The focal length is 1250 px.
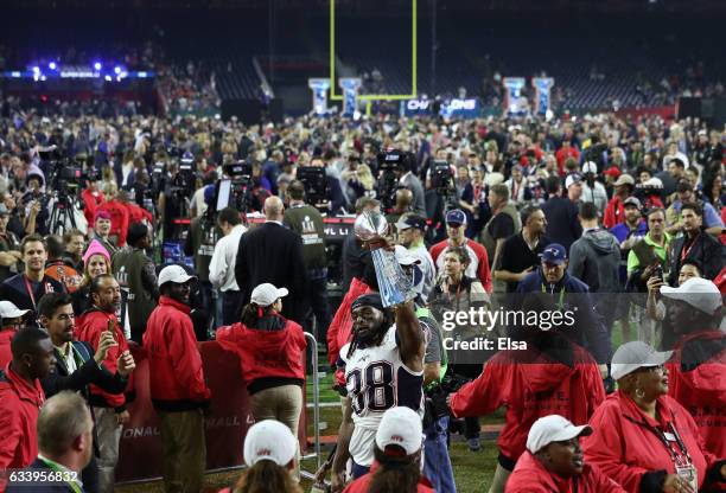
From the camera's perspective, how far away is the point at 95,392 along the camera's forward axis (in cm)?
714

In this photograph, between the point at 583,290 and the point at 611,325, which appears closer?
the point at 583,290

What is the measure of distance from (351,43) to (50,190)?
120 ft

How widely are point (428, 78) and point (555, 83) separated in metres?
5.01

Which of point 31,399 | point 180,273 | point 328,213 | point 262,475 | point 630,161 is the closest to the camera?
point 262,475

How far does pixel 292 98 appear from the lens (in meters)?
44.7

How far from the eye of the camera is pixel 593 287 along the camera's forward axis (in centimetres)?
959

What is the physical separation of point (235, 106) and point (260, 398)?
25.9 m

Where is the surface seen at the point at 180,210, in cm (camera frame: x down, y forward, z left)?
(-43, 1483, 217)

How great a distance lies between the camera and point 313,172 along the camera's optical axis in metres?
13.9

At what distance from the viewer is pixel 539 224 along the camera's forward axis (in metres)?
9.72

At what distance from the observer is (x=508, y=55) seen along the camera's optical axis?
5038 centimetres

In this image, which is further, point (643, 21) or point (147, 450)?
point (643, 21)

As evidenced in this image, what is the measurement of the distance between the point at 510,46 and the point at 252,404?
4452cm

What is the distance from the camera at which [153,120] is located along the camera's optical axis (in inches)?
1298

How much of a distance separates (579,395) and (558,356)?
0.23m

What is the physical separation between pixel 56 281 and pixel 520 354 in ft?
12.2

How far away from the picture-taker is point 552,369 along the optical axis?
616 centimetres

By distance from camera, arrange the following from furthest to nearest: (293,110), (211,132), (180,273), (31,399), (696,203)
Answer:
(293,110), (211,132), (696,203), (180,273), (31,399)

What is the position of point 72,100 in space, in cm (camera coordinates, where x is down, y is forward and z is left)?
(-523, 4450, 1035)

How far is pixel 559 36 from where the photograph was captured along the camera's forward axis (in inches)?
2020

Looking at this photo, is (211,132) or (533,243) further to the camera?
(211,132)

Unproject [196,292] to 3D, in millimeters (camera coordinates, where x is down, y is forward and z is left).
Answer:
(313, 8555, 1143)
